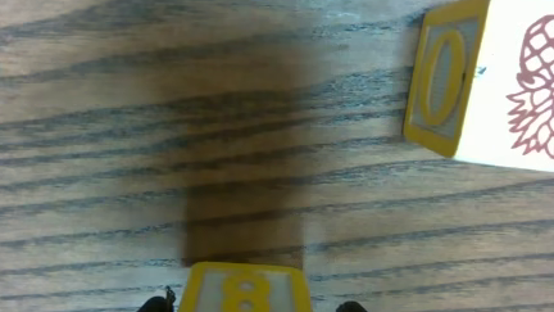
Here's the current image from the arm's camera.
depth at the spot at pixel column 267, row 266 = 10.2 cm
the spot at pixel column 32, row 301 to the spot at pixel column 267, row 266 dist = 6.6 cm
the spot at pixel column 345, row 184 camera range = 10.7 cm
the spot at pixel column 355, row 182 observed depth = 10.7 cm
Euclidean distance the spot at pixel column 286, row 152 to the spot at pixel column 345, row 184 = 1.7 cm
